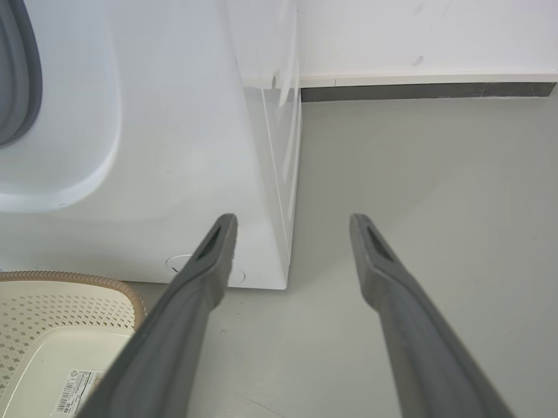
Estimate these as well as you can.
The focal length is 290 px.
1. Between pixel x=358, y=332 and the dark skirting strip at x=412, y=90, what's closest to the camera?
Pixel x=358, y=332, by the look of it.
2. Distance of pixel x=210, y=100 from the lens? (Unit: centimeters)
20 cm.
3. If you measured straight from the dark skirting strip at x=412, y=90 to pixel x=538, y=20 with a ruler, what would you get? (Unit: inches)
Estimated: 12 in.
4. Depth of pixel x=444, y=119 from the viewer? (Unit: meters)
It's 0.71 m away.
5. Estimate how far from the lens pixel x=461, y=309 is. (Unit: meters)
Close to 0.42 m.
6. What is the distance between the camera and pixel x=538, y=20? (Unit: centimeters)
It's about 59 cm away.
